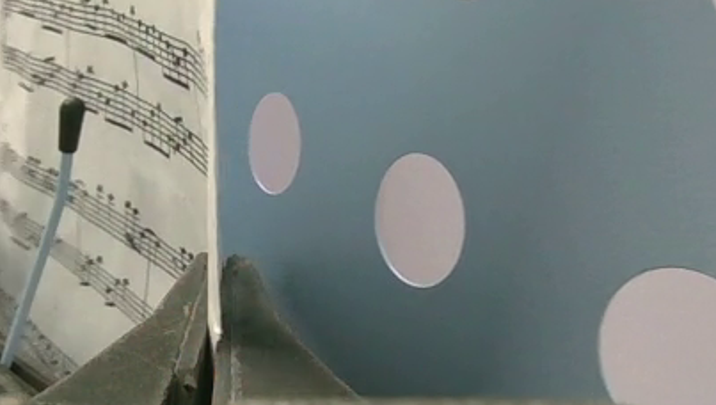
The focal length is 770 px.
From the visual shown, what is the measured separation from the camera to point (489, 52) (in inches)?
4.31

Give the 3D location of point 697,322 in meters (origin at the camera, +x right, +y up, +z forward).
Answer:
(0.035, -0.012, 0.087)

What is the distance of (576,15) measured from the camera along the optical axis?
0.321 ft

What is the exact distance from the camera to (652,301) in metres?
0.091

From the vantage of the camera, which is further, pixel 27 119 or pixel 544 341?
pixel 27 119

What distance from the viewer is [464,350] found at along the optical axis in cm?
11.3

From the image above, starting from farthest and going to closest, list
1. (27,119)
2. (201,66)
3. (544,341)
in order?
(27,119), (201,66), (544,341)

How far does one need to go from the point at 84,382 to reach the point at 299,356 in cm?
2.5

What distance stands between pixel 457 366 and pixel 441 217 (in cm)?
2.2

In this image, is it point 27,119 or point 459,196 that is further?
point 27,119

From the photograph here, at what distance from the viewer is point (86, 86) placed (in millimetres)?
163

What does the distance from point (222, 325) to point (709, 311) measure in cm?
5.8

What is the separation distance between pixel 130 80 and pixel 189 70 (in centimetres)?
2.5

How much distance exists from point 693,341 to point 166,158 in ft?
0.302

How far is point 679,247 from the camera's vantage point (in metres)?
0.088

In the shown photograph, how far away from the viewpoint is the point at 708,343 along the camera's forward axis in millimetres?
86

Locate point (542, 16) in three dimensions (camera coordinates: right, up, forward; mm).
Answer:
(23, 24, 102)

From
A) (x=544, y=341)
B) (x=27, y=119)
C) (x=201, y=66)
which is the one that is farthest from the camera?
(x=27, y=119)

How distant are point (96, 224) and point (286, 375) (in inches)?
3.87

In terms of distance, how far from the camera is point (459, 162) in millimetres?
114

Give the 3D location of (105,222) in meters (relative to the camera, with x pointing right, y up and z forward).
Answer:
(-0.056, -0.005, 0.166)

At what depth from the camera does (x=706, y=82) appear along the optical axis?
8.5 centimetres
